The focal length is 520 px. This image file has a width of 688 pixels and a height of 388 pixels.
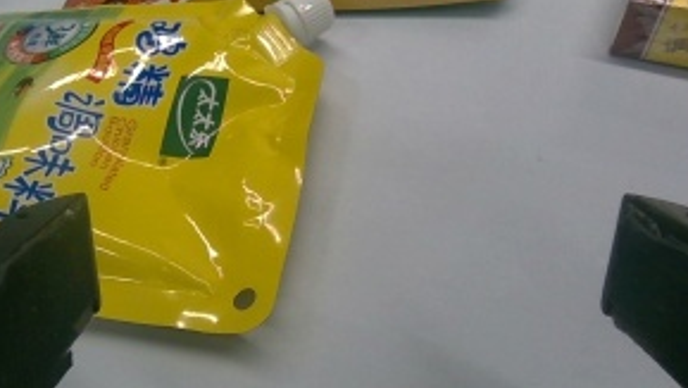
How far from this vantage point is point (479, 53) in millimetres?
213

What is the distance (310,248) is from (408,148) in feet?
0.171

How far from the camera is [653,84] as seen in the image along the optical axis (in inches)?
7.73

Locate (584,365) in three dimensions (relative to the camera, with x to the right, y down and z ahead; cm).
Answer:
(6.2, 4.4, 14.0)

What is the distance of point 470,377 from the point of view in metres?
0.140

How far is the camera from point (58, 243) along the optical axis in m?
0.072

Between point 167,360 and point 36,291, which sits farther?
point 167,360

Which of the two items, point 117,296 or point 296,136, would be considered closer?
point 117,296

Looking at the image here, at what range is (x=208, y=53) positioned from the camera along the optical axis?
0.634ft

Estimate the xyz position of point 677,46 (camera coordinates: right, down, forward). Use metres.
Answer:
(0.119, -0.053, 0.193)

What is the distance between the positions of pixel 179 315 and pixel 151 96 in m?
0.085

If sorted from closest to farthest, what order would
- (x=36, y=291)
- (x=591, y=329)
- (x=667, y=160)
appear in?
1. (x=36, y=291)
2. (x=591, y=329)
3. (x=667, y=160)

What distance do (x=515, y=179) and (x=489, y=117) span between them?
28mm

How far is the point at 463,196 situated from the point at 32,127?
0.154 m

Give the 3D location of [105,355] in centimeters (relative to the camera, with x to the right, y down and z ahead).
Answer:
(-7.1, 4.8, 14.8)

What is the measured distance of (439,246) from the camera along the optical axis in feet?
0.534

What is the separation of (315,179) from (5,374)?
0.128 m

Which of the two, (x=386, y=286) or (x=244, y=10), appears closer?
(x=386, y=286)

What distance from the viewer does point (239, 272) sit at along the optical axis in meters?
0.153

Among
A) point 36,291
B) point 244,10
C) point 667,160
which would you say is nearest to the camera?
point 36,291

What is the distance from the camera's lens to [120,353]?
0.488ft

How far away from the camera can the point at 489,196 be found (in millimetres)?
173

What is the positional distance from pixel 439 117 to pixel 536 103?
0.036 metres
